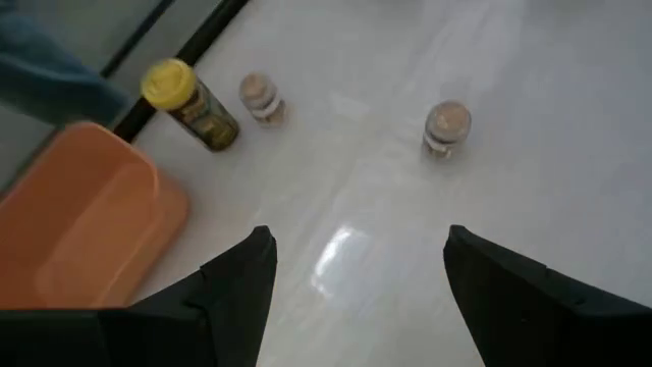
Prompt: If the yellow-lidded jar at (175, 92) is moved to line up with the still gripper, must that move be to the right? Reply YES or NO.
Response: YES.

Prompt: From the gripper's fingertips, is the small jar at (261, 98) farther than 45 cm away in a straight line? Reply YES or NO.
Response: NO.

